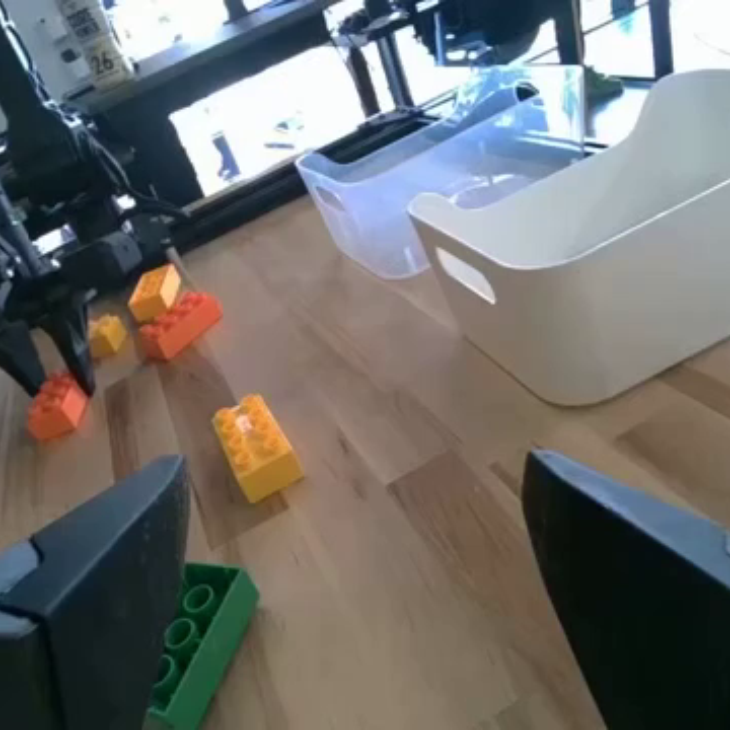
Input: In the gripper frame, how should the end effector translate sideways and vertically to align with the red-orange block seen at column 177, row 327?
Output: Move 11.0 centimetres left and 10.0 centimetres down.
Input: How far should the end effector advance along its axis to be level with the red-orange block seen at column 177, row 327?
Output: Roughly 40.5 centimetres ahead of the tips.
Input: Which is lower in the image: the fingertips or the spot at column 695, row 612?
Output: The spot at column 695, row 612 is lower in the image.
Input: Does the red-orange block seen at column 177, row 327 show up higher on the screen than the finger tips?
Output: Yes.
